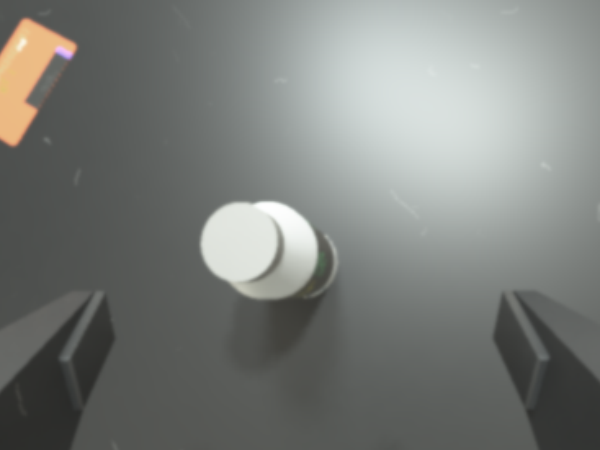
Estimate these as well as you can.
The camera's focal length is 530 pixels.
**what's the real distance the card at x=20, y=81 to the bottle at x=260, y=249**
approx. 29.2 cm

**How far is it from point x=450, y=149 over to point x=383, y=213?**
approx. 5.7 cm

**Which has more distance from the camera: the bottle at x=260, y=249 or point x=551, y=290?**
point x=551, y=290

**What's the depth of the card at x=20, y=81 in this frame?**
approx. 38.5 cm

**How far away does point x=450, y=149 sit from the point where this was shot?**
approx. 32.1 cm

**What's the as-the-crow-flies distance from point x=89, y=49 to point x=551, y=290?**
approx. 34.8 cm

